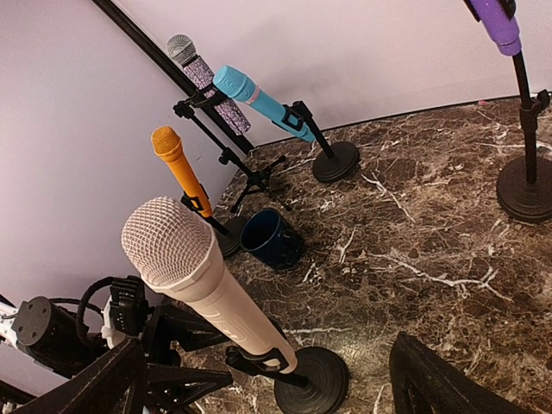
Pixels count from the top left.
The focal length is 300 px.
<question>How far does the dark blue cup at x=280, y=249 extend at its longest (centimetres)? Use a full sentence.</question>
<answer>At full length, the dark blue cup at x=280, y=249 measures close to 11.5 cm.</answer>
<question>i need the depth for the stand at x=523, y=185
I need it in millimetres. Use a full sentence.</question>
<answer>Along the camera's viewing axis, the stand at x=523, y=185 is 300 mm out.</answer>
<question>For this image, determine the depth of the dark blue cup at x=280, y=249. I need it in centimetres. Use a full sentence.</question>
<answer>From the viewpoint of this photo, the dark blue cup at x=280, y=249 is 49.5 cm away.</answer>
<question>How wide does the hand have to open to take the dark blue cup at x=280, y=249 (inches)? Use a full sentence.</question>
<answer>To grasp the dark blue cup at x=280, y=249, the gripper must open about 3.1 in.</answer>
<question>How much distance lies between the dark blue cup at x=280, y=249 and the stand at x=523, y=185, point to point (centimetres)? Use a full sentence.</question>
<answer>In the real scene, the dark blue cup at x=280, y=249 and the stand at x=523, y=185 are separated by 39.7 cm, point to point.</answer>
